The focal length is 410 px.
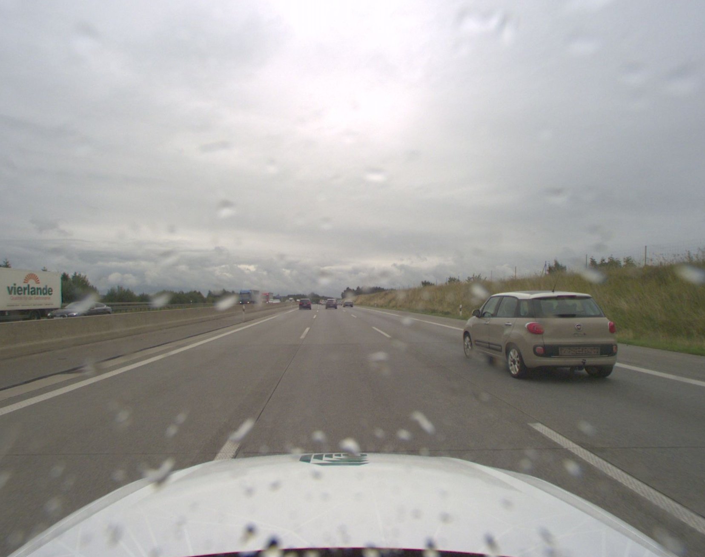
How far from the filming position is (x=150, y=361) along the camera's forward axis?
33.4 ft

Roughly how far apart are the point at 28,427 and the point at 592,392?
797 centimetres

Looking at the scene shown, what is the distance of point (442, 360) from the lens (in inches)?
393

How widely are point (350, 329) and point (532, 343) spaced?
13.6 m

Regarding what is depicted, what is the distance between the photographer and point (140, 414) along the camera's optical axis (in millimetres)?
5343

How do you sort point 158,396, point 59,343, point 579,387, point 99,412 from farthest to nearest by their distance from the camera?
point 59,343 > point 579,387 > point 158,396 > point 99,412

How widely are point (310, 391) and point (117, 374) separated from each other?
4483 mm

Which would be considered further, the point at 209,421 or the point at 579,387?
the point at 579,387

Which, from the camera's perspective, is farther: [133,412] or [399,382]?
[399,382]

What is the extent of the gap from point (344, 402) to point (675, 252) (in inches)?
918

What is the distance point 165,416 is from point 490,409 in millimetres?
4350

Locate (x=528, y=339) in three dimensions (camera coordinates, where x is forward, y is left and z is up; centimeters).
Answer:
(741, -304, -107)

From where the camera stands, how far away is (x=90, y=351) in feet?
37.9

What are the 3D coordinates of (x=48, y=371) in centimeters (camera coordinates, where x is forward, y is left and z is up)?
(858, 670, -202)

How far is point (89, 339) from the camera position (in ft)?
43.7

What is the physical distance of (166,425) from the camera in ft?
16.0

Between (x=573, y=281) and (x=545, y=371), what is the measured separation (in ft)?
82.3

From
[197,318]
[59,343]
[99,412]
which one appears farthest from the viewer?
[197,318]

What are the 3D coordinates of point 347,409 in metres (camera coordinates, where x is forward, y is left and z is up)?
(5.68, 0.09, -1.79)

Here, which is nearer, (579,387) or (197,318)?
(579,387)

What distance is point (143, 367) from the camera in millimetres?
9239

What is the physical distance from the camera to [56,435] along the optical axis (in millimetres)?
4455

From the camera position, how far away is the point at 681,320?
16.9m
